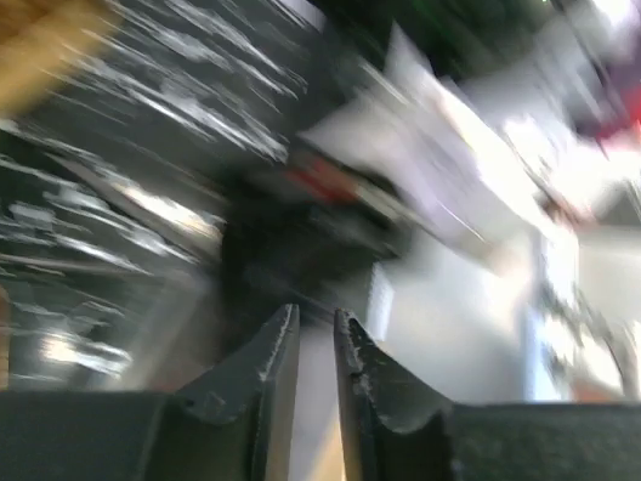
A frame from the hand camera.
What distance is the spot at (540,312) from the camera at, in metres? About 0.850 m
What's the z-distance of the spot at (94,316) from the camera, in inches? About 17.9 in
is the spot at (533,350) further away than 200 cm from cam No
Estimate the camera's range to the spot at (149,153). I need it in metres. About 0.535 m
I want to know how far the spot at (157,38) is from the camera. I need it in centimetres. About 58.1 cm
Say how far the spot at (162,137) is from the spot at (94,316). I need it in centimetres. About 21.6 cm
